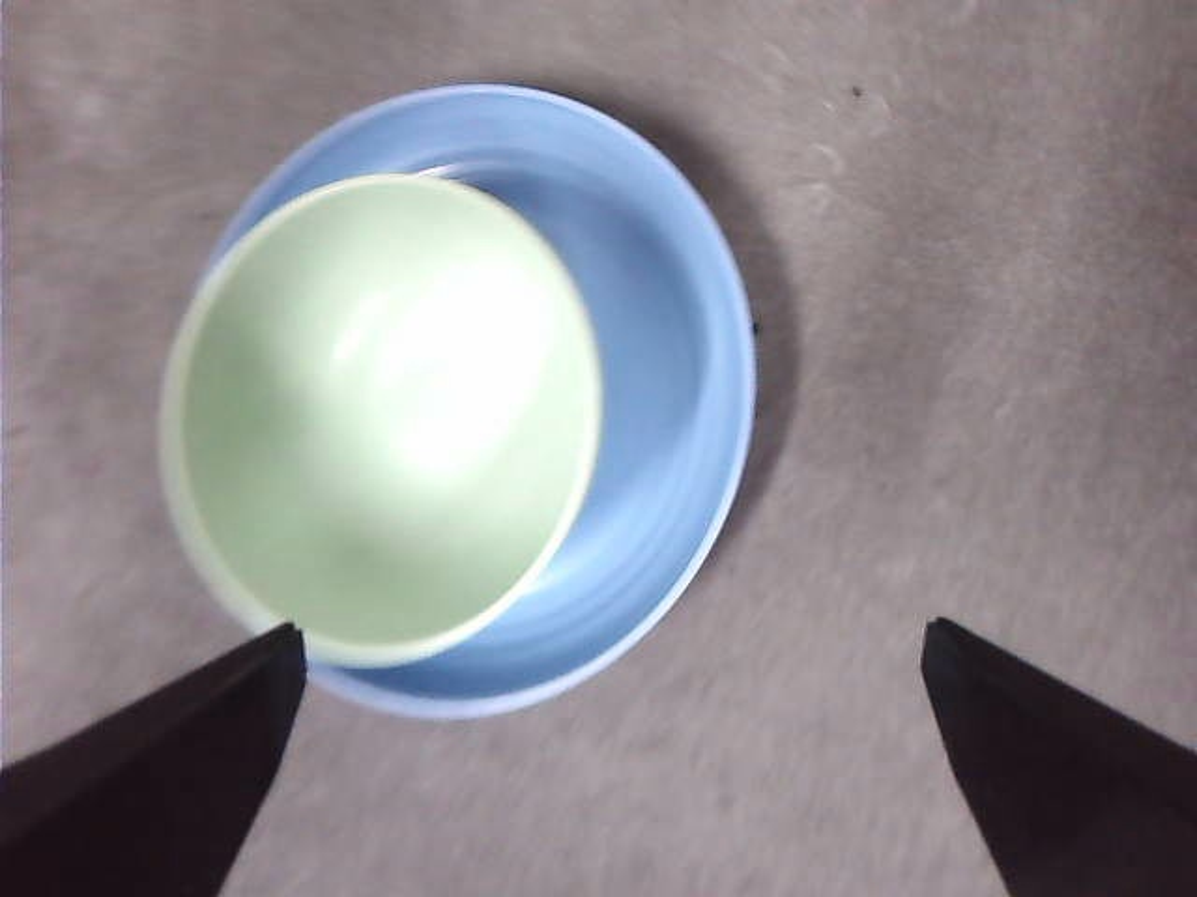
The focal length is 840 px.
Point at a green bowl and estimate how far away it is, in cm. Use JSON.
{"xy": [384, 387], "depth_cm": 28.5}
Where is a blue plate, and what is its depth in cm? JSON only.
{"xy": [629, 225], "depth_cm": 29.3}
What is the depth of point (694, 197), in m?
0.27
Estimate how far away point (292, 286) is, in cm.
26.2
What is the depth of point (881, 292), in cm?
27.4
